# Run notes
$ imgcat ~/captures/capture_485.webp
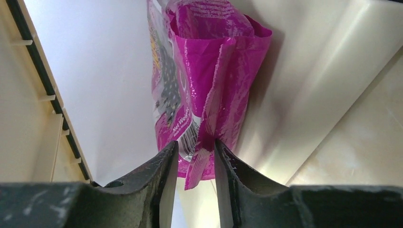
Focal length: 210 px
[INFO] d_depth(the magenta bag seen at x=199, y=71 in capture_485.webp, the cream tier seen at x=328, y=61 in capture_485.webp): 1 inch
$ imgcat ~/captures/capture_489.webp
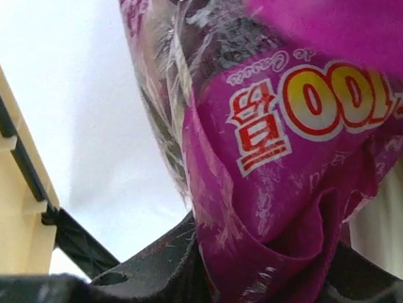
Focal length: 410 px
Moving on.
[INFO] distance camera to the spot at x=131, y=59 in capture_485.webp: 19 inches
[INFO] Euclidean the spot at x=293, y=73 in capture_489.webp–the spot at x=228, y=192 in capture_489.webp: 1 inch
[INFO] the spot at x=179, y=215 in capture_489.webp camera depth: 17 inches
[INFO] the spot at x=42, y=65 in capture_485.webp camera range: 10 inches
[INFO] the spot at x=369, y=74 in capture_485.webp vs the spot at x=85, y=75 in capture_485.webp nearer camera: the spot at x=369, y=74 in capture_485.webp
